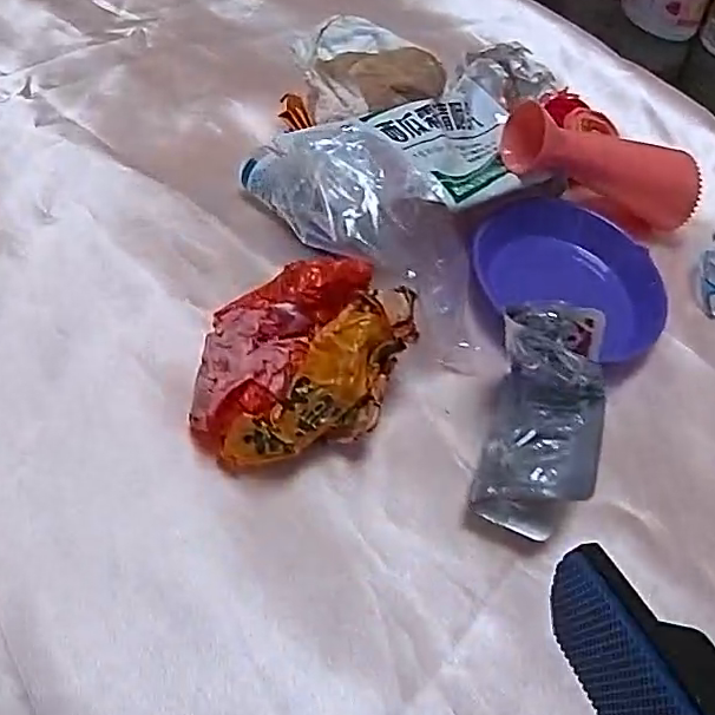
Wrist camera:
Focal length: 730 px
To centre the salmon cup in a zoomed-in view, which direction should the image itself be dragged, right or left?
Left.
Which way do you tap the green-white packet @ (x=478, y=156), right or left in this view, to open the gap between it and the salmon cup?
Left.
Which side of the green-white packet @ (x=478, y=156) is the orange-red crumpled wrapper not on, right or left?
Right.
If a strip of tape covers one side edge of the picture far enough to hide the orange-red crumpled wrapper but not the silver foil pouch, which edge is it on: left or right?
Left.
